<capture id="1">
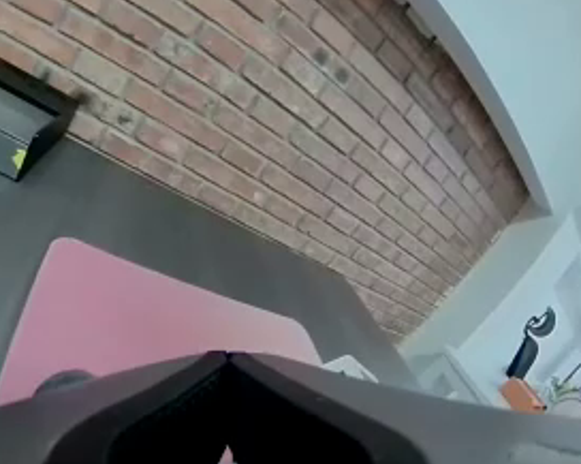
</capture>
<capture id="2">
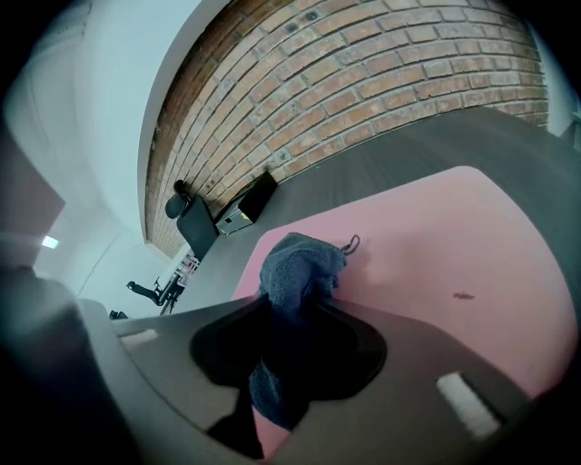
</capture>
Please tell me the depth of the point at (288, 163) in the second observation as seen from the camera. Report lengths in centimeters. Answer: 52.3 cm
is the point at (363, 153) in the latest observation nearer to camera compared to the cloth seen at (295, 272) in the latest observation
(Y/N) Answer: N
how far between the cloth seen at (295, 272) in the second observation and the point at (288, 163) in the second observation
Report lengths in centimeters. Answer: 51.4 cm
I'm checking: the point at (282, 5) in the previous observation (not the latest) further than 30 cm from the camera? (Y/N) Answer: Y
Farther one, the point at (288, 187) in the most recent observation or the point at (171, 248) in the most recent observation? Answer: the point at (171, 248) in the most recent observation
